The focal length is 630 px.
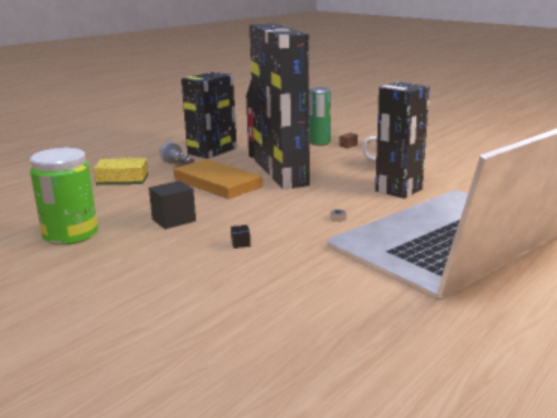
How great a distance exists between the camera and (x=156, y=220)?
3.626 ft

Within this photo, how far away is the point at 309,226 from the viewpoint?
3.531 ft

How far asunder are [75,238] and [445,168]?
2.514 ft

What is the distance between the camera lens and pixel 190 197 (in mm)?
1089

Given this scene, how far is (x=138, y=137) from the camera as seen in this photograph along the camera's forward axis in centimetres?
162.0

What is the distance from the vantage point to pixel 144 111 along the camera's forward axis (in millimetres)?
1873

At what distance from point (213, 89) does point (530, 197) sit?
0.776 m

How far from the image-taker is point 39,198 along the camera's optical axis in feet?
3.304

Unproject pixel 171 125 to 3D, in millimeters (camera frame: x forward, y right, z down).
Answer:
(1725, -287, -226)

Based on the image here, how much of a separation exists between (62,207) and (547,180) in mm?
730

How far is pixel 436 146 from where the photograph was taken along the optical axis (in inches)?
59.15

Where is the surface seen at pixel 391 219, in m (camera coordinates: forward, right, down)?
(1.067, 0.194, 0.018)

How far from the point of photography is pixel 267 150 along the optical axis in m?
1.311

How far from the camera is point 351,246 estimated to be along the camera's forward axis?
38.33 inches

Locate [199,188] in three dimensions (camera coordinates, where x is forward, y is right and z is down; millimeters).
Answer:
(1258, -154, -41)

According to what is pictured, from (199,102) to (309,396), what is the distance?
0.872m
